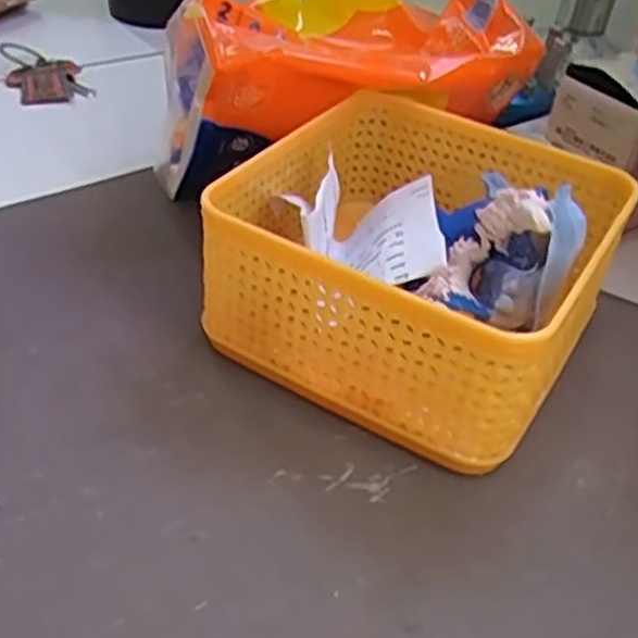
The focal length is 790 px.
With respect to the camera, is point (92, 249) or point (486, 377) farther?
point (92, 249)

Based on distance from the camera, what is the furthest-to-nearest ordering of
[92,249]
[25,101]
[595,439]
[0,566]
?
[25,101] > [92,249] > [595,439] > [0,566]

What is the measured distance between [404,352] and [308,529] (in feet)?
0.208

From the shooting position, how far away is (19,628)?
214mm

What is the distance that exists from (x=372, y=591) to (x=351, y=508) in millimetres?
29

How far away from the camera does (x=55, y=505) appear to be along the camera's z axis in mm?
246

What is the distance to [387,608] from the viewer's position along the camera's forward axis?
230 mm

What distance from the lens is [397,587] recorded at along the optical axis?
235mm

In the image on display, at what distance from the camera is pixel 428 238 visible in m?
0.289

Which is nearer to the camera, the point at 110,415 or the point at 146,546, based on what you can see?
the point at 146,546

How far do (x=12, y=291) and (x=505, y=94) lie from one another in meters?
0.244

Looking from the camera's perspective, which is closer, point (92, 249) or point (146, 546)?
point (146, 546)

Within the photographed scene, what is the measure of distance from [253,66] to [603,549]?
21.8 centimetres

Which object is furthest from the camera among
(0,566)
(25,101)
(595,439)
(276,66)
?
(25,101)

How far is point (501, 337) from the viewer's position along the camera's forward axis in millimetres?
233

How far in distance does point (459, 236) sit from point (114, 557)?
173 millimetres

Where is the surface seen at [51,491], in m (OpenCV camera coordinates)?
(-0.085, 0.055, 0.250)

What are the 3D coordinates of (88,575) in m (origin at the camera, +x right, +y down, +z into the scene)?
(-0.067, 0.074, 0.228)

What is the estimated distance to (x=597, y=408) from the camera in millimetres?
299

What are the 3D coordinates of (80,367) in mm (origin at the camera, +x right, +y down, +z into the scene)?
(-89, 18, 296)

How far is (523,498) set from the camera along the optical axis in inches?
10.50

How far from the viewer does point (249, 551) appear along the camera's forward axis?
23.7 cm

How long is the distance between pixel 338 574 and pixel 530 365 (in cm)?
8.5
